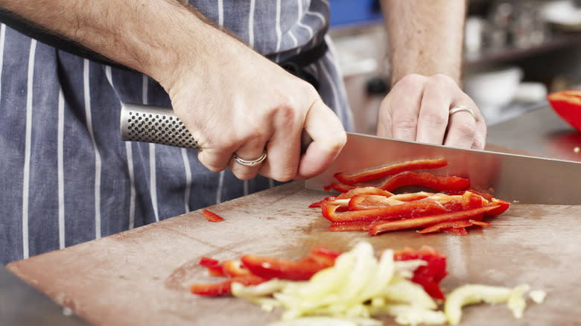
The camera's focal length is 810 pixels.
The chopped vegetable pile located at 407,205 lies at roughly 52.6 cm from the camera.
The distance from the camera to the sliced red bell pepper located at 427,219 is 52.0 cm.
The estimated depth of the surface at 416,91 from the camera is 61.5 cm.
